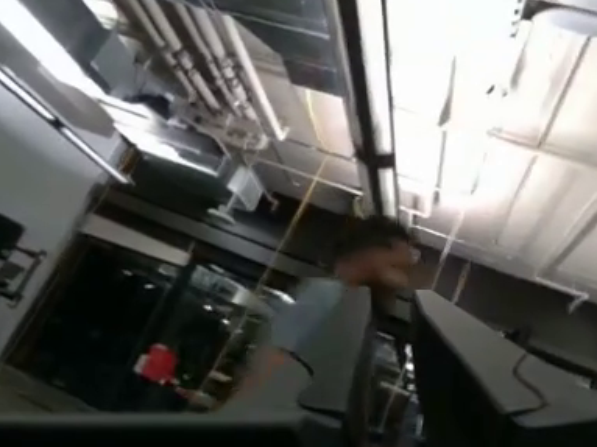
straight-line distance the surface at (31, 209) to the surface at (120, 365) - 168 cm
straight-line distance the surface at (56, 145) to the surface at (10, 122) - 49 cm
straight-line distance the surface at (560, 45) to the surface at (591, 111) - 47 cm
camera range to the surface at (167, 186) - 546 cm
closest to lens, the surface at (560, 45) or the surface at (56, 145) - The surface at (560, 45)
